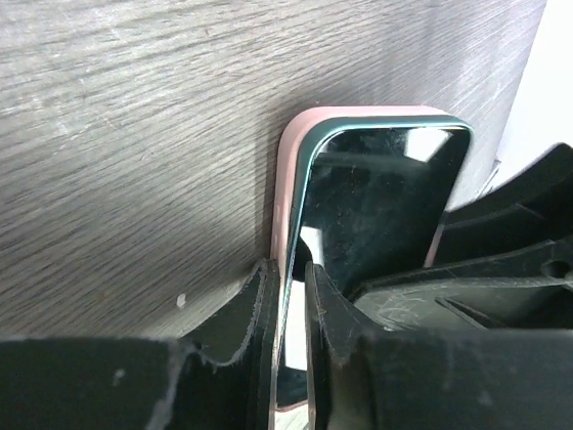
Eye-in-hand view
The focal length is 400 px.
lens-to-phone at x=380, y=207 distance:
15.3 centimetres
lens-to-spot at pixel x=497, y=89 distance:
39.2 centimetres
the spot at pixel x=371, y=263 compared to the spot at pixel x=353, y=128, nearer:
The spot at pixel x=353, y=128
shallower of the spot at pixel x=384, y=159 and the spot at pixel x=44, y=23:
The spot at pixel x=44, y=23
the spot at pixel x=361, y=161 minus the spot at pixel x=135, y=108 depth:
4.7 centimetres
